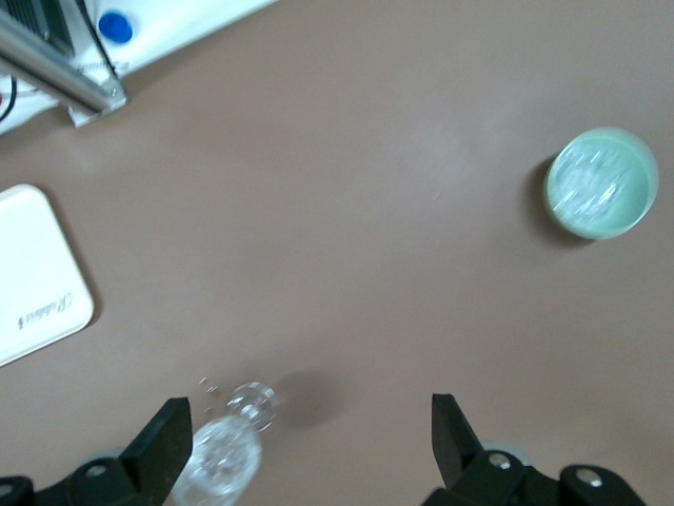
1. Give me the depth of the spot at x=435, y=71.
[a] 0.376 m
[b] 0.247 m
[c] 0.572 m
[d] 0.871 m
c
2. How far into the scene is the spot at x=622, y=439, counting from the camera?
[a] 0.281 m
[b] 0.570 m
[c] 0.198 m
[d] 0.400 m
b
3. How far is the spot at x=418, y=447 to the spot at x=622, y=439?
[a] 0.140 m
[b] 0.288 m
b
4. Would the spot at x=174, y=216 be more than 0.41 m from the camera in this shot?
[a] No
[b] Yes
b
